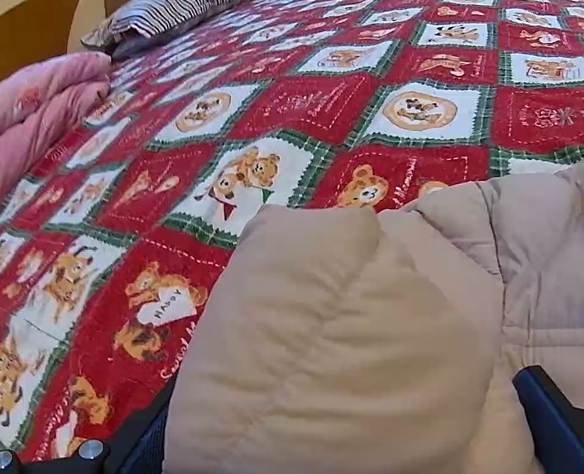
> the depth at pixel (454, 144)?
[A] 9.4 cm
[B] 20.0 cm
[B] 20.0 cm
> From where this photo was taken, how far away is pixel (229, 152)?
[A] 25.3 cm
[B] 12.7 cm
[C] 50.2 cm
[A] 25.3 cm
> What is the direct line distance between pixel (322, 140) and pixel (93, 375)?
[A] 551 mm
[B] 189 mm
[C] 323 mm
[B] 189 mm
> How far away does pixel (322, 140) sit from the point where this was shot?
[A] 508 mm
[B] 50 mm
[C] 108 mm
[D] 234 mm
[D] 234 mm
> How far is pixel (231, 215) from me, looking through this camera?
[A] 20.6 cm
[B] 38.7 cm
[A] 20.6 cm
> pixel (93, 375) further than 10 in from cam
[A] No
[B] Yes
[A] No
